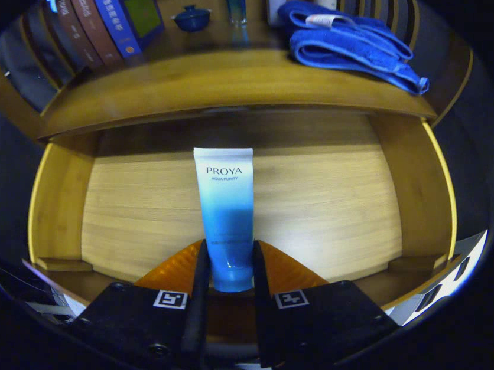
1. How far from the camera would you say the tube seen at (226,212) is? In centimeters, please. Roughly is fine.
The z-distance from the camera to the tube seen at (226,212) is 13 cm.
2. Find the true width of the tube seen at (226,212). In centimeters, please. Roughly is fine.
Side to side, the width of the tube seen at (226,212) is about 4 cm.
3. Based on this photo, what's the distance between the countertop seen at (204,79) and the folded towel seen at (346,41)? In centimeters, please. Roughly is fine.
The 3D distance between the countertop seen at (204,79) and the folded towel seen at (346,41) comes to 16 cm.
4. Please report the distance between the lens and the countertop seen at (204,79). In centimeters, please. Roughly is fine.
Looking through the camera, the countertop seen at (204,79) is about 17 cm away.
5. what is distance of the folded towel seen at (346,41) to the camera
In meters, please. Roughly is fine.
The estimated depth of the folded towel seen at (346,41) from the camera is 0.13 m.
